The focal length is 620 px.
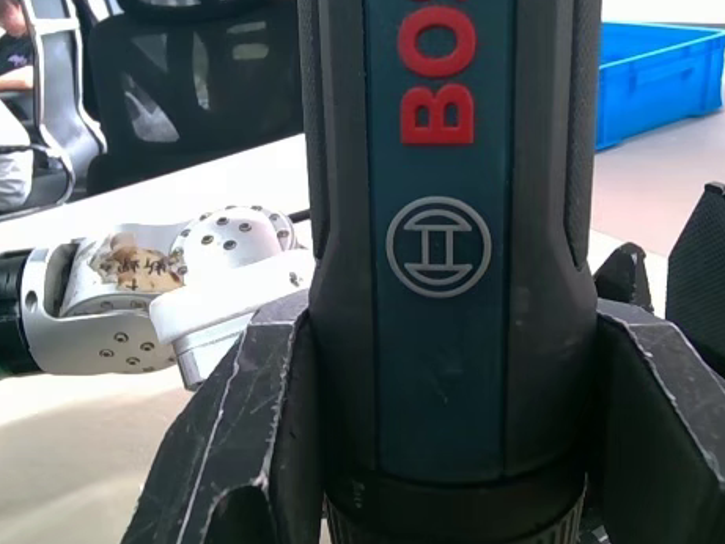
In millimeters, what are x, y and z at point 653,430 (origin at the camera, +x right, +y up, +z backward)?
(30, -16, -63)

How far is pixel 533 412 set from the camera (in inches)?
2.87

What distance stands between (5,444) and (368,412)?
1.043 ft

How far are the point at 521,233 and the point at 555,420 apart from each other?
0.025 meters

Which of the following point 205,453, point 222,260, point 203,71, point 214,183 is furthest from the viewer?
point 203,71

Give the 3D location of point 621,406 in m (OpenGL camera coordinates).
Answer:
(0.030, -0.016, -0.071)

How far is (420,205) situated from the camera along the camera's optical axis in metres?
0.065

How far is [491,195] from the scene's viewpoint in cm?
6.4

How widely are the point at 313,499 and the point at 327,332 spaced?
20mm

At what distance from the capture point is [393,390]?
0.073 meters

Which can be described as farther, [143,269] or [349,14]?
[143,269]

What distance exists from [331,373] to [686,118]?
2.187ft

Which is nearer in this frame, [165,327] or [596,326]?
[596,326]

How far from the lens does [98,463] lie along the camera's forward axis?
309mm

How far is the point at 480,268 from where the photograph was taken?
0.066 meters

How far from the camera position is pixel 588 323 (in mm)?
73

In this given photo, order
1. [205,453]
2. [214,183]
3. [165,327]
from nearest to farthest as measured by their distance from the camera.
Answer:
1. [205,453]
2. [165,327]
3. [214,183]

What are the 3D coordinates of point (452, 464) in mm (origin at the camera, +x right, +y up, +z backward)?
(11, -23, -75)

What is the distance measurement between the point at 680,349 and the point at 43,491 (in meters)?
0.307

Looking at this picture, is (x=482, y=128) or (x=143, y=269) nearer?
(x=482, y=128)

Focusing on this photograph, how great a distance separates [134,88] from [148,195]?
0.811m

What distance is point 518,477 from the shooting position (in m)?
0.075

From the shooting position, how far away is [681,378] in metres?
0.063
